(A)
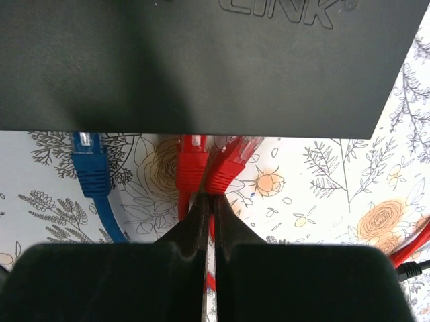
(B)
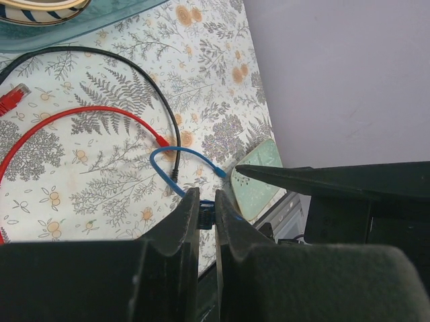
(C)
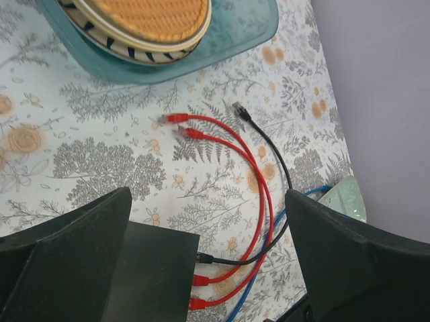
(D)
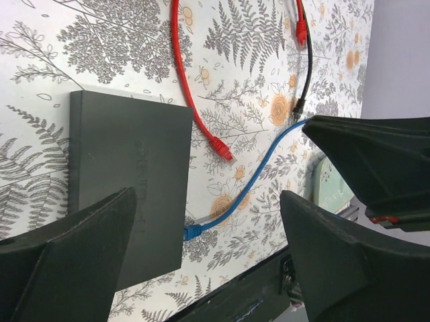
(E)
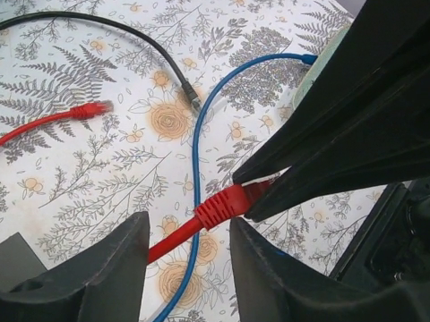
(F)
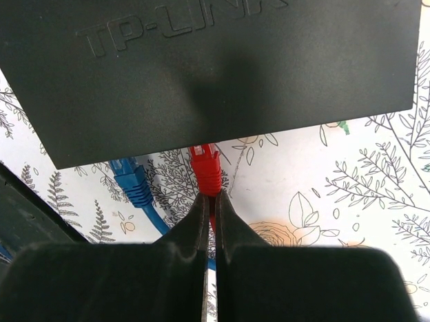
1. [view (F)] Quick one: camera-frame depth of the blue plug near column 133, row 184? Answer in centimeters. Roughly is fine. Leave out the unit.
14
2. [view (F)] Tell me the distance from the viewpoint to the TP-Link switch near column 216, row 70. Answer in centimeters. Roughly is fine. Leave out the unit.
10
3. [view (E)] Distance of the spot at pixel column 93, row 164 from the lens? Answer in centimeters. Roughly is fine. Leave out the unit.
34
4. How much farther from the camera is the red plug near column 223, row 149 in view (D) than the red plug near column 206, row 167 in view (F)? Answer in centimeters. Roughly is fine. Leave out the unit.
16
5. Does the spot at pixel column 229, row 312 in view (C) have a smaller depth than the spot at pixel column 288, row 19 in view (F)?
No
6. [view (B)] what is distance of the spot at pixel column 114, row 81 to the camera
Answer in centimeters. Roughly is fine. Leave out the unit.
39
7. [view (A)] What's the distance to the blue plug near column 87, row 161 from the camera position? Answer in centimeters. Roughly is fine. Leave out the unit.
11
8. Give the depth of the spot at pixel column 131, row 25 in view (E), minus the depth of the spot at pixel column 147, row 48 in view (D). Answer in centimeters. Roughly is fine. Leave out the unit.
19
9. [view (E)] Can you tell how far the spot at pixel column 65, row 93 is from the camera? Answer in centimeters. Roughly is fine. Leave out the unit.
36
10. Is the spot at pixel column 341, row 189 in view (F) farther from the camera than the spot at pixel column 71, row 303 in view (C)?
Yes
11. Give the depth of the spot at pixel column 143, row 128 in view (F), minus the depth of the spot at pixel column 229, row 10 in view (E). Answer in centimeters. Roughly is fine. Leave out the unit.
-37
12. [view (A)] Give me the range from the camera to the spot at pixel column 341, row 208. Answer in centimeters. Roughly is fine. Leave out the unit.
19
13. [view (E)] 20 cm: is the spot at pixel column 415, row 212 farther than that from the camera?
Yes
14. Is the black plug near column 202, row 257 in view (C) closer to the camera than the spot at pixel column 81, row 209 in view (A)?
No
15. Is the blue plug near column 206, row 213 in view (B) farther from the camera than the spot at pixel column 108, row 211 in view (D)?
Yes
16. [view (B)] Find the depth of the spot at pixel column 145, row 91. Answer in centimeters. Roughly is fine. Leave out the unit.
43
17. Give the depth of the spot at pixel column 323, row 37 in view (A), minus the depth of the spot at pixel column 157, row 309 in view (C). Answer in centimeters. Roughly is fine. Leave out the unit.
-20
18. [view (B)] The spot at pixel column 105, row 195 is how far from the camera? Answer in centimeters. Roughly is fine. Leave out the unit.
36
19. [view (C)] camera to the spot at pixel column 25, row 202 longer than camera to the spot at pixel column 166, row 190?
No
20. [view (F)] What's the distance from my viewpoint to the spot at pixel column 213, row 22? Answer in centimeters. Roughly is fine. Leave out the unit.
9
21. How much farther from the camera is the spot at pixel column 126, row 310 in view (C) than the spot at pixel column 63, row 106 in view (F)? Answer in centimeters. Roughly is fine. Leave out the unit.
15
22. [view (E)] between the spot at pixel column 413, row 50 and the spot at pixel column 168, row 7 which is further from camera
spot at pixel column 168, row 7
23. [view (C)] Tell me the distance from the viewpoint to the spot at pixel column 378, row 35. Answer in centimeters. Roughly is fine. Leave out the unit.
63
